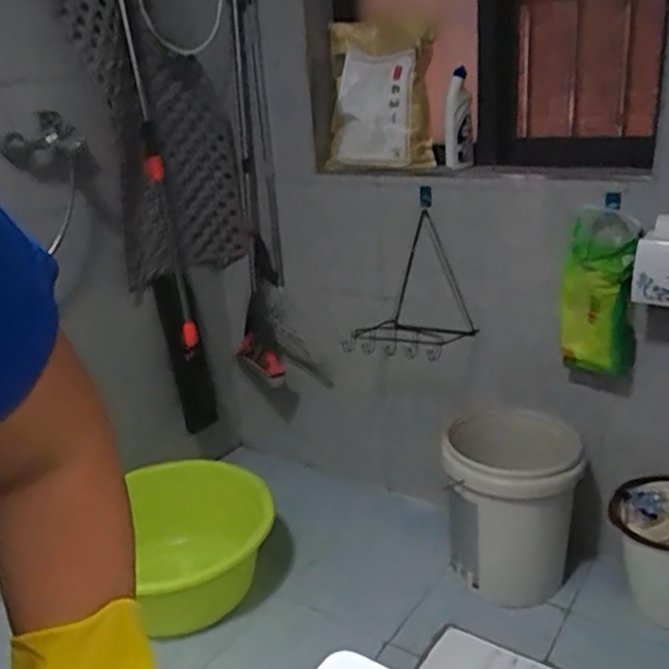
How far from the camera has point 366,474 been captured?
2.049 metres

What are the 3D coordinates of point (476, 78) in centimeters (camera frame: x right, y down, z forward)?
(30.8, -55.8, 151.3)

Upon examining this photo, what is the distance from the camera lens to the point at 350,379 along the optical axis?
1.932 m

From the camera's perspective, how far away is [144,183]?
1.787 metres

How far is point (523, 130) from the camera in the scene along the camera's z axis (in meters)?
1.767

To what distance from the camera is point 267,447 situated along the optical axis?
226.9 cm

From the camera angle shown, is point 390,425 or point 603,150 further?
point 390,425

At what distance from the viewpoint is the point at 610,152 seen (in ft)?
5.201

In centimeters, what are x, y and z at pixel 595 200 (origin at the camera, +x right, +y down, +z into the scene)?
(55.4, -28.5, 147.8)

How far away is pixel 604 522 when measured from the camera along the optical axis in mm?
1541

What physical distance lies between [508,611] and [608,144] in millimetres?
1137

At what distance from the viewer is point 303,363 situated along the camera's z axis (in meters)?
2.067

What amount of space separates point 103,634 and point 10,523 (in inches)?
3.00

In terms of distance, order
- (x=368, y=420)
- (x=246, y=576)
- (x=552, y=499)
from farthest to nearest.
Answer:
1. (x=368, y=420)
2. (x=246, y=576)
3. (x=552, y=499)

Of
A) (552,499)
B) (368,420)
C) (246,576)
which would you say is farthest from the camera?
(368,420)

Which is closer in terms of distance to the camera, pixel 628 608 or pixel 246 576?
pixel 628 608

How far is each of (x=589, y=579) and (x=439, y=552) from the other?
41.7 cm

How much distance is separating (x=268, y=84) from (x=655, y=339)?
114.1 centimetres

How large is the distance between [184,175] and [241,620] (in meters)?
1.247

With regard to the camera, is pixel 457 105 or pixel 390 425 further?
pixel 390 425

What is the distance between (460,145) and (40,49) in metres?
0.983

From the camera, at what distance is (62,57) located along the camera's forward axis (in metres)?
1.610

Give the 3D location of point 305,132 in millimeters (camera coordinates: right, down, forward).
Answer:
(-76, -531, 1830)
